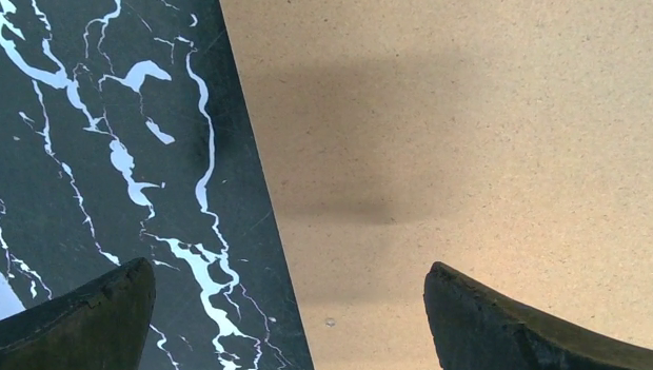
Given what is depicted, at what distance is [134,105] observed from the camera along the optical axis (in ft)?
0.497

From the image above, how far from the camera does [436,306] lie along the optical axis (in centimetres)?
13.7

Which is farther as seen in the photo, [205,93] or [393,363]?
[393,363]

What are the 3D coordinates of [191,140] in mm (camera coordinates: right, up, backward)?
(-48, 15, -158)

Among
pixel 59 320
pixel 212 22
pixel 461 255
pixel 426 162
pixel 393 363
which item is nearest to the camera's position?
pixel 59 320

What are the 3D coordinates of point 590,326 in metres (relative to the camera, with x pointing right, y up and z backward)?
(0.114, -0.061, -0.200)

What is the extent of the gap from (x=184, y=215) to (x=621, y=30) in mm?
155

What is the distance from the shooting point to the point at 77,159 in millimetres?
163

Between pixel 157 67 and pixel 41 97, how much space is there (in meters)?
0.044

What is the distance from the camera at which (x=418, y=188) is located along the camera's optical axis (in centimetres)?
16.4

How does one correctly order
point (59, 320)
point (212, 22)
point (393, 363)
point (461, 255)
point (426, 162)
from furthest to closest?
point (393, 363) → point (461, 255) → point (426, 162) → point (212, 22) → point (59, 320)

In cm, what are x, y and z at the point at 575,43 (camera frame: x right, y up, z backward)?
(7.1, 4.0, -13.8)

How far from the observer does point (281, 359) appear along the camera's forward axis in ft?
0.737

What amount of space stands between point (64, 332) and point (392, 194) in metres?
0.113

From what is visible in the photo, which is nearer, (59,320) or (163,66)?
(59,320)

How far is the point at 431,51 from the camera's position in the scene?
0.139 meters

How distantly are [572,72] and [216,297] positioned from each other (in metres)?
0.160

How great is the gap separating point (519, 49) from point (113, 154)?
0.456ft

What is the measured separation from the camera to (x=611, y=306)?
19.5 cm

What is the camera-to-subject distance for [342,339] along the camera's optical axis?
207mm

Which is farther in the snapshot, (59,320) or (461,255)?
(461,255)

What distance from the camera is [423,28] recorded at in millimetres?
135

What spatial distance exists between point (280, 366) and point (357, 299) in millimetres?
66
